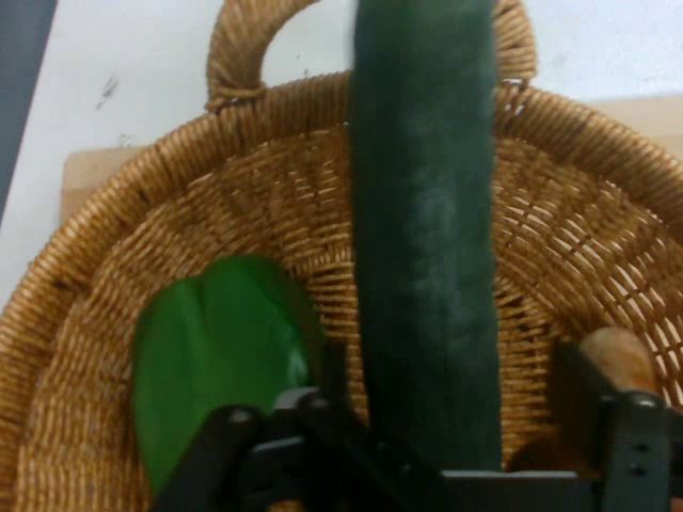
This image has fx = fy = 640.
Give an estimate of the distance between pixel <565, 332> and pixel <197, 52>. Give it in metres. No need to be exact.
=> I'd say 0.24 metres.
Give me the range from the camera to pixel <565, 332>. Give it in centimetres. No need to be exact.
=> It's about 25 centimetres away.
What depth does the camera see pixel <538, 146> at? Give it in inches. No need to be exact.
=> That's 9 inches.
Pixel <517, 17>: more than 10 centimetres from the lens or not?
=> yes
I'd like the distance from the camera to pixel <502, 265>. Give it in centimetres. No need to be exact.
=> It's about 26 centimetres away.
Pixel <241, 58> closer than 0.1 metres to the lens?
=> no
